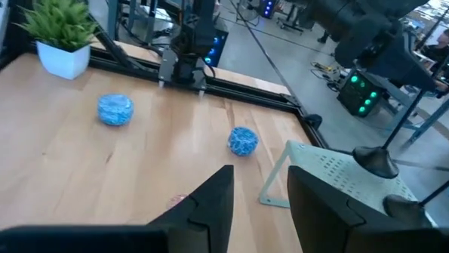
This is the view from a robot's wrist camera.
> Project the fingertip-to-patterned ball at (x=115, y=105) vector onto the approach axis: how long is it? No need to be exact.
Roughly 14 inches ahead of the tips.
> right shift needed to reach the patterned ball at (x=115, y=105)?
No.
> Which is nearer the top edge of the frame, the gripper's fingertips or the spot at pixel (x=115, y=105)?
The spot at pixel (x=115, y=105) is closer to the top edge than the gripper's fingertips.
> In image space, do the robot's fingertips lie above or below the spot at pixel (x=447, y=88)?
In the image, the robot's fingertips are below the spot at pixel (x=447, y=88).
